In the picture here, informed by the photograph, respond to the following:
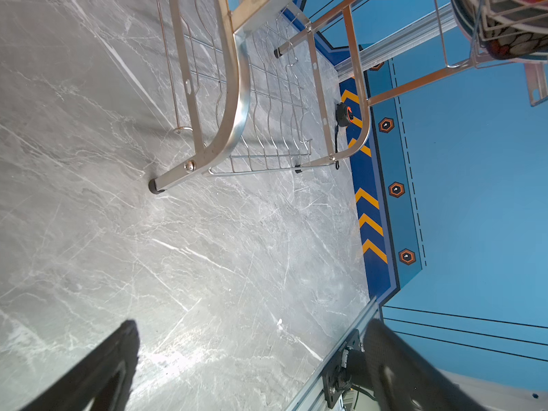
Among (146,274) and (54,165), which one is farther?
(146,274)

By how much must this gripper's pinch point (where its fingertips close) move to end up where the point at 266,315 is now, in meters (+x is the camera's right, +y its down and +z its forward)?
(-0.004, 0.110, 0.268)

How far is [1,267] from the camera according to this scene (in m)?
0.145

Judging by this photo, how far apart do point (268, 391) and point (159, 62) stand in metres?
0.444

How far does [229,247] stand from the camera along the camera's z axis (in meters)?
0.316

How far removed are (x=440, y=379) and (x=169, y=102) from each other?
307mm

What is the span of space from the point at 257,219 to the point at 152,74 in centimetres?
22.8

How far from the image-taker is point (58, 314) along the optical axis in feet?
0.546

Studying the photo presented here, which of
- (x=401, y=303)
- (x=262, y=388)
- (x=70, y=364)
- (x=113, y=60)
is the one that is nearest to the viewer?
(x=70, y=364)

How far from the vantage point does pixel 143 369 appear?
0.212 meters

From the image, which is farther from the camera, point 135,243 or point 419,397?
point 135,243

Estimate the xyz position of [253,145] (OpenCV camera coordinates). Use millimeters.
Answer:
(-37, -95, 383)

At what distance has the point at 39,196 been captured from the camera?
164 mm

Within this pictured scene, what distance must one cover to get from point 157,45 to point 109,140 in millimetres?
133

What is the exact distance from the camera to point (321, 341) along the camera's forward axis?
0.488 metres

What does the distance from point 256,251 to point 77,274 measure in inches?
8.84

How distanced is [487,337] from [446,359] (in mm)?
123

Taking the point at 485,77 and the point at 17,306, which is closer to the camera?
the point at 17,306

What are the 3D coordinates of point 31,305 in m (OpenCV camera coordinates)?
(-0.179, 0.069, 0.155)

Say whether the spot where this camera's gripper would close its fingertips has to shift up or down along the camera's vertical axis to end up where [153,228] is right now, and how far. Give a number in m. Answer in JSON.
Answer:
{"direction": "up", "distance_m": 0.027}

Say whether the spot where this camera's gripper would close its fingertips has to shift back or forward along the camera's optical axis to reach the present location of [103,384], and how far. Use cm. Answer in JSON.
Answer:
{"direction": "back", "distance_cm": 2.7}

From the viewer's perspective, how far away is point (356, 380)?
0.528 m

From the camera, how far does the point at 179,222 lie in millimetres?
259

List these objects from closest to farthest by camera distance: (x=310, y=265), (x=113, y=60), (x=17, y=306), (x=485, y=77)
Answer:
(x=17, y=306) < (x=113, y=60) < (x=310, y=265) < (x=485, y=77)

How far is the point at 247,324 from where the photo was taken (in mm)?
328

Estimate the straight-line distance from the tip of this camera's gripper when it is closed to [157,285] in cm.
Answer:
17.9

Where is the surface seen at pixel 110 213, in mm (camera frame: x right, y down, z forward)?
(-154, 7, 203)
